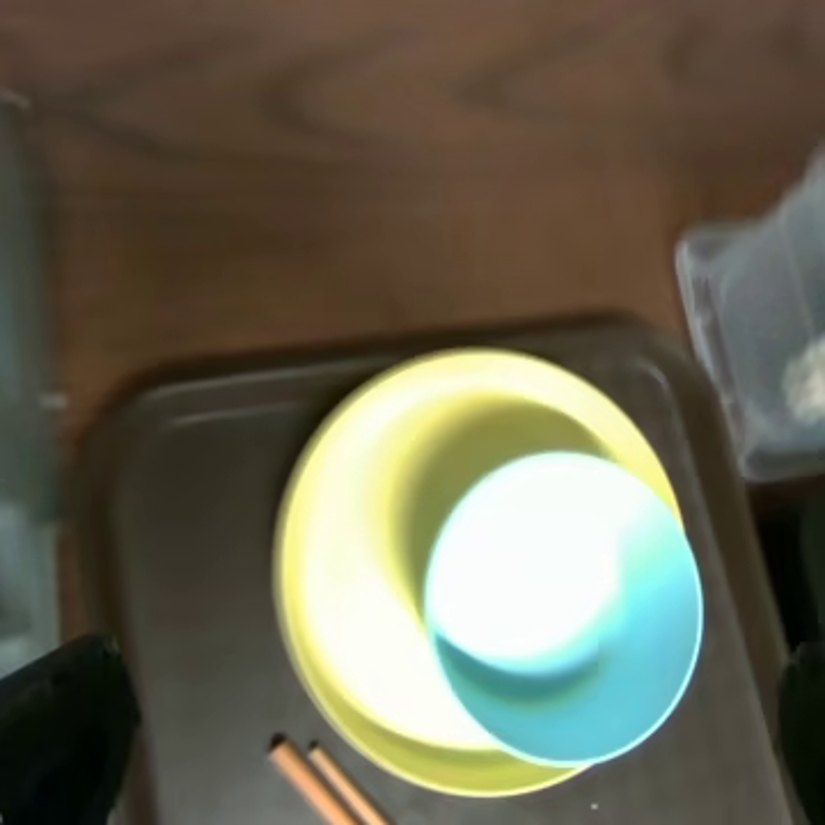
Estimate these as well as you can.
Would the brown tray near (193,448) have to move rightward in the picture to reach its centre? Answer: Yes
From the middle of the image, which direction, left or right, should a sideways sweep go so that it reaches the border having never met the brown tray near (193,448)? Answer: Right
